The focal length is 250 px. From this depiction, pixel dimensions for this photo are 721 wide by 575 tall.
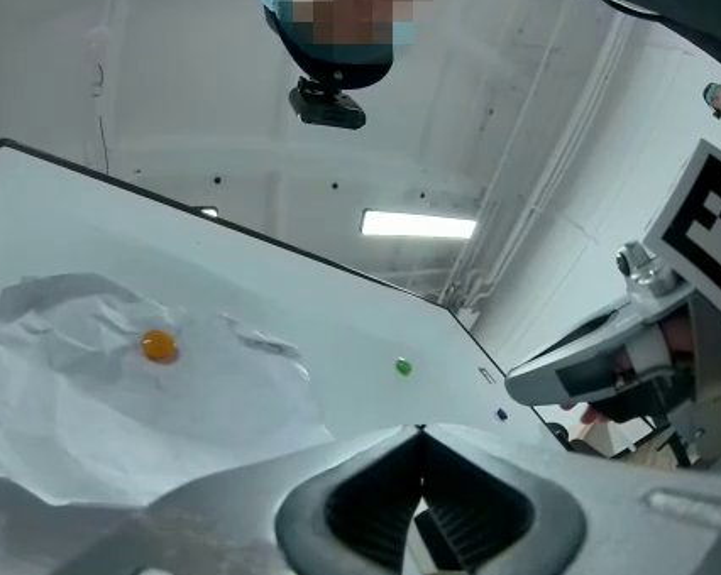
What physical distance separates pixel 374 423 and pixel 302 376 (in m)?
0.10

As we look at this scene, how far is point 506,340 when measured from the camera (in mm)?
3217

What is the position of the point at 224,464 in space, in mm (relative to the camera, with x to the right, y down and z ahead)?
(-103, 125, 157)

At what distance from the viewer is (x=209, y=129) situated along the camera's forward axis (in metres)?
1.82

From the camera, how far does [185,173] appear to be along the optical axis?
1949mm

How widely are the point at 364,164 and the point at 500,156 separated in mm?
1917

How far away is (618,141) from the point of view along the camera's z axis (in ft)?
5.70

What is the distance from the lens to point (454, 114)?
94.14 inches

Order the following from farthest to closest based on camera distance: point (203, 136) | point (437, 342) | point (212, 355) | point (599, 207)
point (599, 207) → point (203, 136) → point (437, 342) → point (212, 355)

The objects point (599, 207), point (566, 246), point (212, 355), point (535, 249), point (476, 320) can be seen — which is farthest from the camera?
point (476, 320)

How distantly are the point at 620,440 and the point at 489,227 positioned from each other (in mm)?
3280

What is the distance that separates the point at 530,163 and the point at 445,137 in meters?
1.19

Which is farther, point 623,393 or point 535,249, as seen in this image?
point 535,249

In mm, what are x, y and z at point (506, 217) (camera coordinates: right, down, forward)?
(1901, -952, 2945)

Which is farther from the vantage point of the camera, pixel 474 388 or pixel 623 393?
pixel 474 388

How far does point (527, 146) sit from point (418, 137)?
140.1cm

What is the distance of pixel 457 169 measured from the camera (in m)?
2.84

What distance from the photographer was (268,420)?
212 millimetres

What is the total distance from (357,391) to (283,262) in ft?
0.90

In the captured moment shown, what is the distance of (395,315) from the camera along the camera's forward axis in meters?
0.57

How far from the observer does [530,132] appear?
2371 millimetres

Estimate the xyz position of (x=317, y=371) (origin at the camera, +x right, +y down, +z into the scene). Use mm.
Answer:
(-54, 101, 304)

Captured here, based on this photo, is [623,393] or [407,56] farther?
[407,56]
